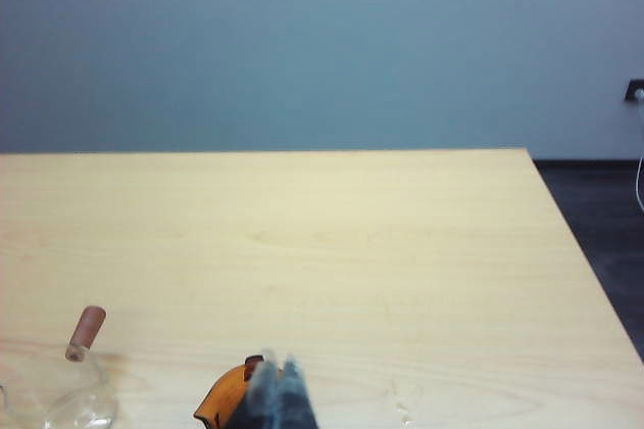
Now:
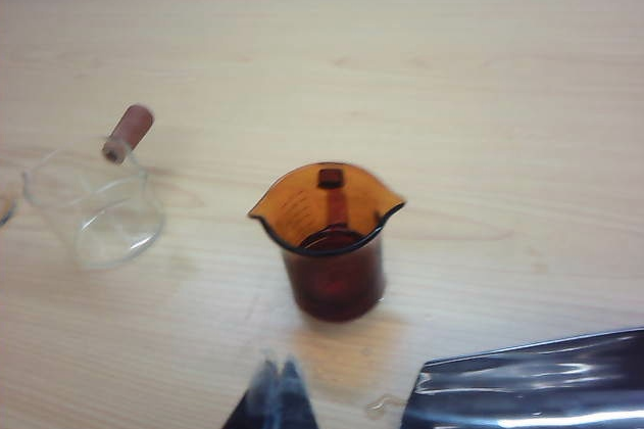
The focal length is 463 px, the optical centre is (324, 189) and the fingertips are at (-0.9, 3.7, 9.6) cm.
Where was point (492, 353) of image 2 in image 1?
out of view
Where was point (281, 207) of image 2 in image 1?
[218, 403]
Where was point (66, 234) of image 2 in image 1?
out of view
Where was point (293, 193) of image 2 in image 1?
[227, 389]
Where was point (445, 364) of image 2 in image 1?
out of view
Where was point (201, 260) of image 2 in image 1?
out of view
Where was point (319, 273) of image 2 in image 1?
out of view
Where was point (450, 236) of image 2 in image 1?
[345, 399]
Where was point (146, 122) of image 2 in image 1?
[99, 318]
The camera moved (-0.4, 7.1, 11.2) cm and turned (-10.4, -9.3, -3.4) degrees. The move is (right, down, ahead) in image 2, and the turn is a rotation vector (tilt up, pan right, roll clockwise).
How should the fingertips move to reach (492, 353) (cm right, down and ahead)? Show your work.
Same point in image 1: out of view, so can't triangulate
Depth ≈ 20.3 cm
Right of the camera = (x - centre x) · depth / focal length = (492 - 324) · 20.3 / 463 = 7.4 cm
Down from the camera = (y - centre y) · depth / focal length = (353 - 189) · 20.3 / 463 = 7.2 cm
From the fingertips = (right, down, depth) - fingertips = (7.4, 7.2, 20.3) - (-0.9, 3.7, 9.6) = (8.3, 3.5, 10.7) cm
Is that point where the fingertips would close? no
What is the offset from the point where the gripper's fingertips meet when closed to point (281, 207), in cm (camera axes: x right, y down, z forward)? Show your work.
Same point in image 1: (218, 403)
Lens distortion: small
Without the rotation = (218, 403) rotated by (10.4, 9.3, 3.4) degrees = (290, 300)
Shift in y = 300 - 207 = 93 px
Pixels from centre = 300 - 189 = 111 px
Depth = (focal length · move down - pixels from centre · move ahead) / shift = (463 · 7.1 - 111 · 11.2) / 93 = (3287.3 - 1243.2) / 93 = 2044.1 / 93 = 22.0 cm
Right of the camera = (x - centre x) · depth / focal length = (281 - 324) · 22.0 / 463 = -2.0 cm
Down from the camera = (y - centre y) · depth / focal length = (207 - 189) · 22.0 / 463 = 0.9 cm
From the fingertips = (right, down, depth) - fingertips = (-2.0, 0.9, 22.0) - (-0.9, 3.7, 9.6) = (-1.1, -2.8, 12.4) cm
Is that point where the fingertips would close? no
